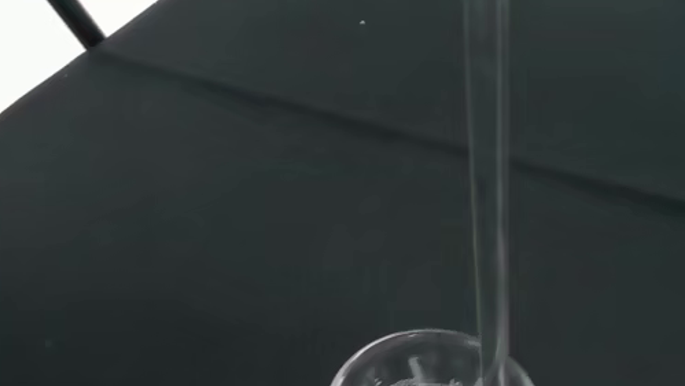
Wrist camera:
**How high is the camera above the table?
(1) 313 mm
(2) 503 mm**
1

